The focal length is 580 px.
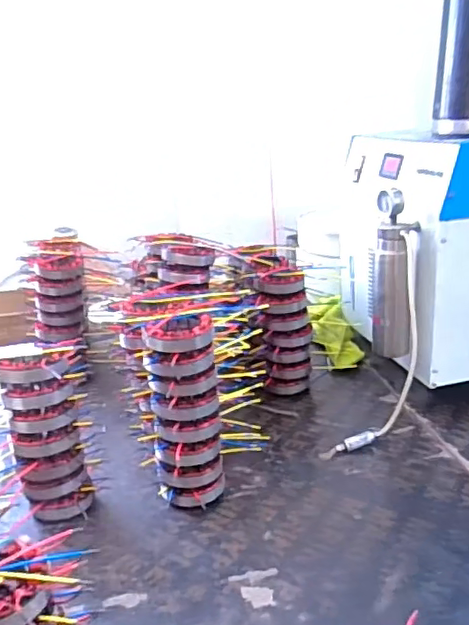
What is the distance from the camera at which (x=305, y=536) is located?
2.276 ft

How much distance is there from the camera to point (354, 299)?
1163 mm

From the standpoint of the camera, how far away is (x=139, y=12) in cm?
173.9

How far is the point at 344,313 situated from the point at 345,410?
29.3 cm

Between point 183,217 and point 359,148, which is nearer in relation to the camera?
point 359,148

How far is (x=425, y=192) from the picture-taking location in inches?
35.02

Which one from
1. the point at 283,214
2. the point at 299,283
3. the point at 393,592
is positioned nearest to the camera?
the point at 393,592

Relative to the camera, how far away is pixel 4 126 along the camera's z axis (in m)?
1.879

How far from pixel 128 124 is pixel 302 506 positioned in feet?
4.738

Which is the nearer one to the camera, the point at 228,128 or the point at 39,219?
the point at 228,128

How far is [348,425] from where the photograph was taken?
0.907 meters

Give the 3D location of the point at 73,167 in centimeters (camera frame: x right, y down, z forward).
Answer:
(-51.0, -45.6, 191.7)

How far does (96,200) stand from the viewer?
1.935 m

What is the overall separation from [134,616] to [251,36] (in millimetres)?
1570

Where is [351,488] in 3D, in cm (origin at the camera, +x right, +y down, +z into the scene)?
(15.9, 23.9, 77.0)

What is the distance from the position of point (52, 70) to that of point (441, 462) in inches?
63.22

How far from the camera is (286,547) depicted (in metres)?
0.681

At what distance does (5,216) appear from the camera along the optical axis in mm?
1950

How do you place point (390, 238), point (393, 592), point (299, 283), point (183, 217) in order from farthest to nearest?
point (183, 217)
point (299, 283)
point (390, 238)
point (393, 592)

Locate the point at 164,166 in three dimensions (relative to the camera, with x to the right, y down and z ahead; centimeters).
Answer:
(-21.6, -44.8, 186.3)

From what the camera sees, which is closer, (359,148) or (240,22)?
(359,148)

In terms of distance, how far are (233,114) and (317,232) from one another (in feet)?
1.856

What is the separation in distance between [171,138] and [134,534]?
4.518ft
